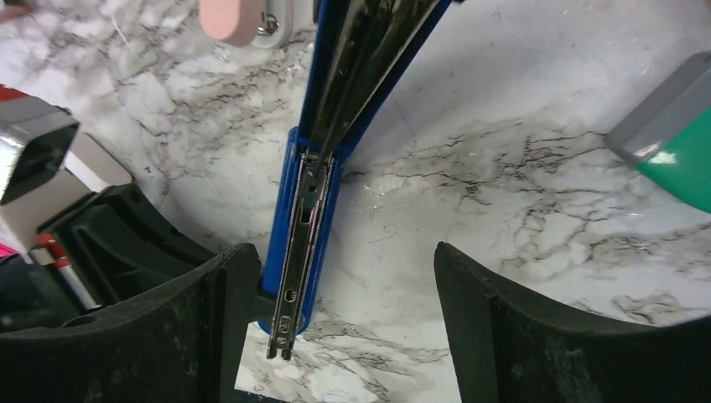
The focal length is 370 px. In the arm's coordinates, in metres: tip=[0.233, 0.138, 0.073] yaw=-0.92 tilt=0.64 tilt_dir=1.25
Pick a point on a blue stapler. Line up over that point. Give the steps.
Blue stapler: at (374, 31)
Where the gripper would land: (392, 200)
Gap right in the image ≈ 0.015 m, ignoring height (the point only appears left of the landing spot because of the viewpoint)
Gap up in the image ≈ 0.080 m
Image right, in the arm's axes = (cos(yaw), sin(yaw)) = (cos(-0.92), sin(-0.92)) = (0.606, -0.796)
Image up, in the arm's axes = (-sin(yaw), cos(yaw)) = (0.796, 0.606)
Move = gap right · image right + gap up · image up = 0.015 · (0.606, -0.796) + 0.080 · (0.796, 0.606) = (0.073, 0.037) m
Target = tip + move = (0.233, 0.138) + (0.073, 0.037) = (0.306, 0.175) m
Distance to move = √(0.073² + 0.037²) = 0.082 m
Already lined up (within 0.02 m)? 0.082 ≥ 0.02, so no
